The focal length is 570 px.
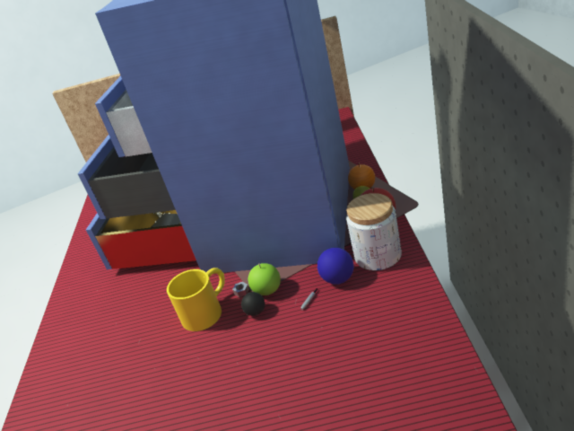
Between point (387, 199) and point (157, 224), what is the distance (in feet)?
1.842

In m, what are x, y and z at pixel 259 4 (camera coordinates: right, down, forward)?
(-0.040, -0.308, 0.832)

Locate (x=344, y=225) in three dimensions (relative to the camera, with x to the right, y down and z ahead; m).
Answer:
(0.119, 0.021, 1.172)

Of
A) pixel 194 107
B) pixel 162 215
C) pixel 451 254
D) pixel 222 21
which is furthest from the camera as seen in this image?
pixel 451 254

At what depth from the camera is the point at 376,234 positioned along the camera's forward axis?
1.001m

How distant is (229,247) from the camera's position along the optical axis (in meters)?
1.112

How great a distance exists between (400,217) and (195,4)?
1.927 feet

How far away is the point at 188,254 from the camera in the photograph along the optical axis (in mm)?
1172

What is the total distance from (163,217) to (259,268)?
14.95 inches

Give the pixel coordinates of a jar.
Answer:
(373, 232)

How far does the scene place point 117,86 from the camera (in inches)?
41.41

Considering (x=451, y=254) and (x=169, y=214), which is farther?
(x=451, y=254)

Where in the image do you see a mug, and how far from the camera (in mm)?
[198,304], 1002 mm

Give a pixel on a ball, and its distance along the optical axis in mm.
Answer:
[335, 266], 1008 mm

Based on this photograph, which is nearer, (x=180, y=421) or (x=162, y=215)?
(x=180, y=421)

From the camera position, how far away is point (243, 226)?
1.077 meters

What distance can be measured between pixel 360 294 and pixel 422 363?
0.613 ft

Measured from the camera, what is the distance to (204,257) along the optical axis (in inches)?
44.66

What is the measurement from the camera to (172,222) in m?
1.303

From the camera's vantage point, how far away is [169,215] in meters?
1.329
